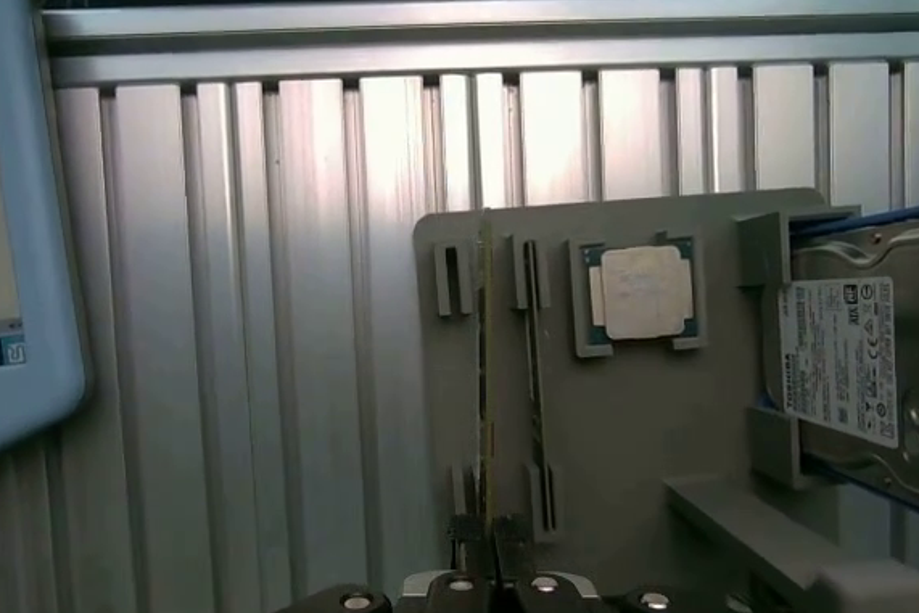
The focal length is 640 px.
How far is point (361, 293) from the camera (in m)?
0.319
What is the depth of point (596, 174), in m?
0.320
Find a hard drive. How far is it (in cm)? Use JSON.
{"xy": [858, 367], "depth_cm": 24.0}
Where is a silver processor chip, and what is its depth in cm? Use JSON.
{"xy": [642, 292], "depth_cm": 30.0}
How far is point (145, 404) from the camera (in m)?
0.314
